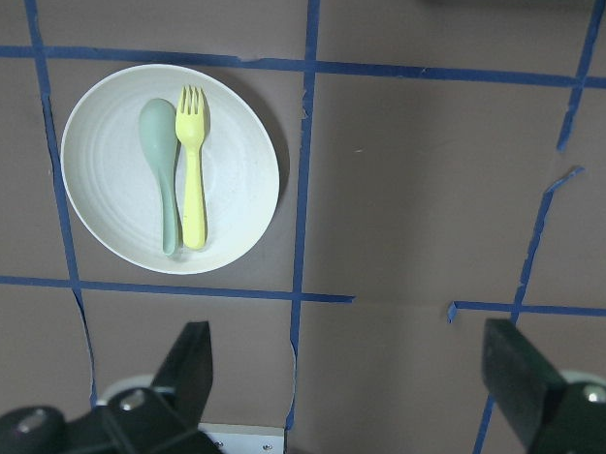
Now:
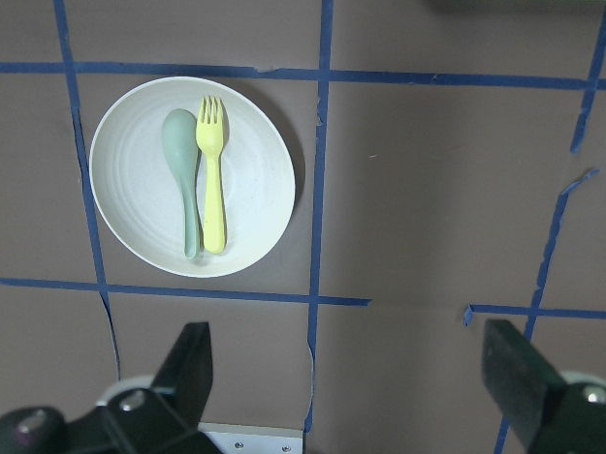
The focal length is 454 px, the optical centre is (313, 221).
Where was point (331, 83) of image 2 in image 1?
[317, 75]
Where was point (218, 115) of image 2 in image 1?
[199, 106]
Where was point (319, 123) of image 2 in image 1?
[304, 116]
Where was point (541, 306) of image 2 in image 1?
[524, 303]
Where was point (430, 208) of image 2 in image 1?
[416, 204]
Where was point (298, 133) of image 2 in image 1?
[282, 125]
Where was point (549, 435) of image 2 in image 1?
on the gripper
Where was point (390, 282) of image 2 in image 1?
[374, 279]
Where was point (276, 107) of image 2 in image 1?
[260, 99]
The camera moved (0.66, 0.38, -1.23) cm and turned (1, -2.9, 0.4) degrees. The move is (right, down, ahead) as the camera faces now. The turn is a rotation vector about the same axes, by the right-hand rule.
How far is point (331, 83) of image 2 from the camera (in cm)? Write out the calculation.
Match in image 1: (317, 75)
Lens distortion: small
Corrected for the turn = (317, 75) rotated by (-1, 2.9, -0.4) degrees = (339, 83)
Parallax in x = 339 - 331 = 8 px, too small to triangulate
Depth by eye ~ 41.7 cm
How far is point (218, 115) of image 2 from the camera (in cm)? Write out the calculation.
Match in image 1: (199, 106)
Lens distortion: small
Corrected for the turn = (199, 106) rotated by (-1, 2.9, -0.4) degrees = (223, 116)
Parallax in x = 223 - 218 = 5 px, too small to triangulate
Depth by eye ~ 41.6 cm
